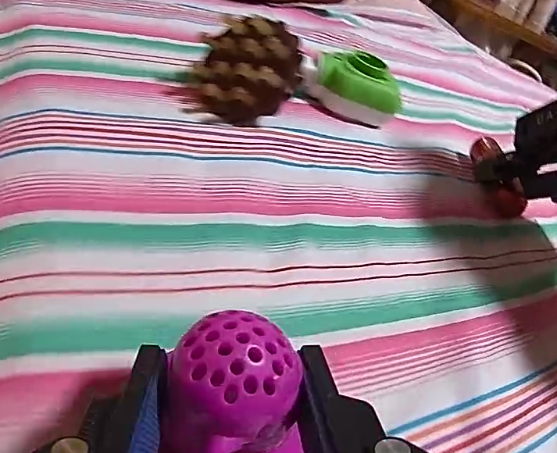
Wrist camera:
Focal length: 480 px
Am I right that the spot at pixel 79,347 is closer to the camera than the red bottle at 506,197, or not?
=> Yes.
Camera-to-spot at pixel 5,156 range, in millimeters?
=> 193 mm.
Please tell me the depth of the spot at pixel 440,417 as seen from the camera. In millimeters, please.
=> 170 mm.
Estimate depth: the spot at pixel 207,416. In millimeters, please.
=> 96 mm.
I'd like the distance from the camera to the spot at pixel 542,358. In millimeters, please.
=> 218 mm.
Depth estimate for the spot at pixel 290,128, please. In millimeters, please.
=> 286 mm.
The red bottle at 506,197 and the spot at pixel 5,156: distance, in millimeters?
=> 310 mm.
